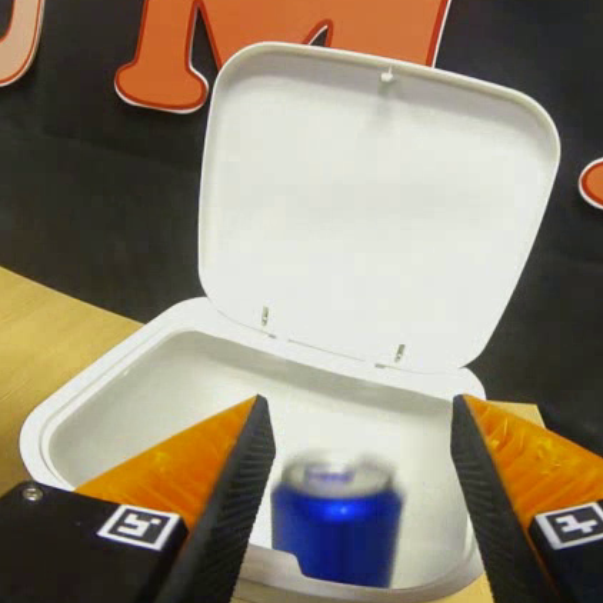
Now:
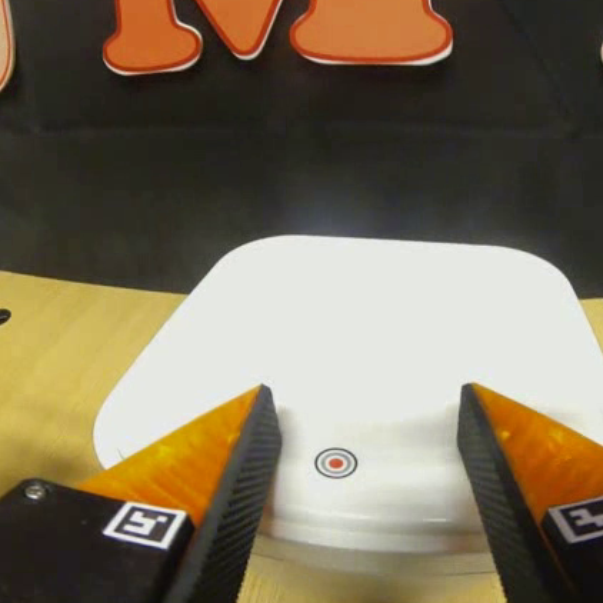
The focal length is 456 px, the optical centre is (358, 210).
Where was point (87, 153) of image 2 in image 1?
[76, 166]
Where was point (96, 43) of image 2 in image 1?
[112, 64]
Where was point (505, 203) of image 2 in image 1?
hidden
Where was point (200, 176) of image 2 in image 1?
[173, 215]
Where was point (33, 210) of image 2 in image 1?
[12, 203]
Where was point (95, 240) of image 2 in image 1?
[60, 248]
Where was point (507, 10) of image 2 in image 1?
hidden
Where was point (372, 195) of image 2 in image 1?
hidden
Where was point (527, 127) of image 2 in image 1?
hidden
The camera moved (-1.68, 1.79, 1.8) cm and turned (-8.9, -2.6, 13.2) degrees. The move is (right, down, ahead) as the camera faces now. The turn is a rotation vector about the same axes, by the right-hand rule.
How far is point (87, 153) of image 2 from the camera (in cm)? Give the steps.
Same point in image 1: (76, 166)
Lens distortion: too large to triangulate
Depth by eye ≈ 47.8 cm
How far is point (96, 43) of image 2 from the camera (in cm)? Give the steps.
Same point in image 1: (112, 64)
Lens distortion: too large to triangulate
Depth by eye ≈ 39.0 cm
